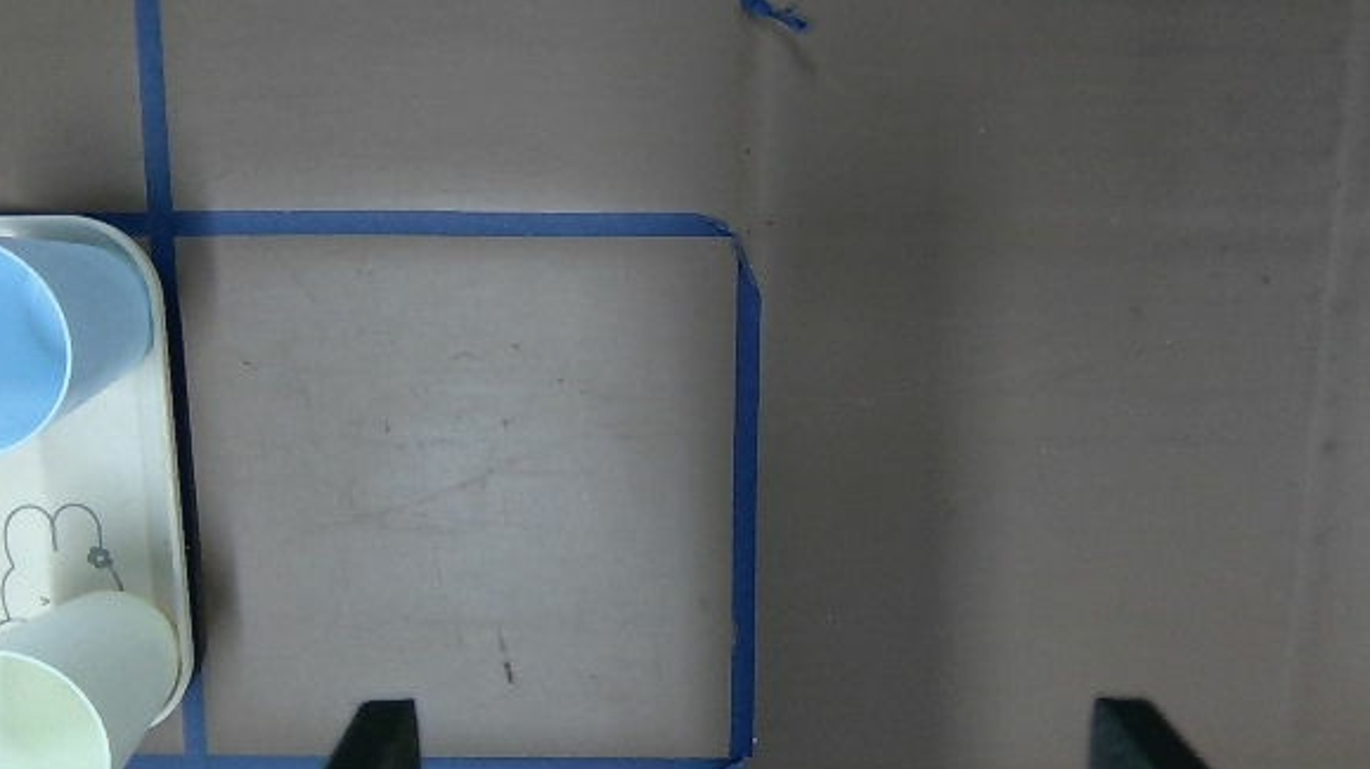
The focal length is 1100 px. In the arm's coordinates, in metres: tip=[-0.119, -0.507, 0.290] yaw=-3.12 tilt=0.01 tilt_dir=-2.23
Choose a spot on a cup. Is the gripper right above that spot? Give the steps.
Cup: at (36, 718)
Where the gripper would land: (712, 388)
Gap right in the image: about -0.281 m
Gap up in the image: about -0.130 m
Image right, in the arm's axes = (cos(yaw), sin(yaw)) = (cos(-3.12), sin(-3.12)) = (-1.000, -0.022)
Image up, in the arm's axes = (-sin(yaw), cos(yaw)) = (0.022, -1.000)
Move = gap right * image right + gap up * image up = -0.281 * (-1.000, -0.022) + (-0.130) * (0.022, -1.000) = (0.278, 0.136) m
Goal = tip + move = (-0.119, -0.507) + (0.278, 0.136) = (0.159, -0.371) m
Length of the move = sqrt(0.278^2 + 0.136^2) = 0.309 m
Lined up (within 0.02 m)? 0.309 >= 0.02, so no
